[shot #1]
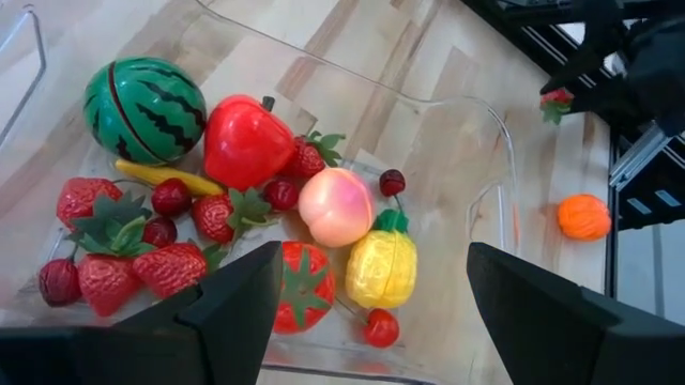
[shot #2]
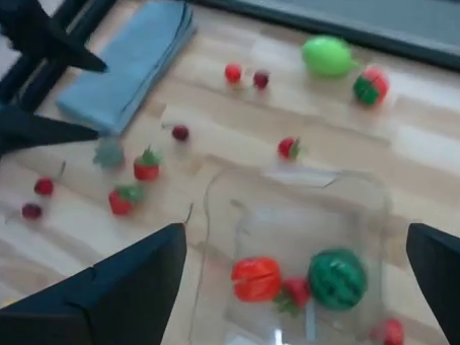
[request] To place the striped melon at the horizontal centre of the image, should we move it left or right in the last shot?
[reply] Left
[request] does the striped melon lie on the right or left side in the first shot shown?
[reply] Left
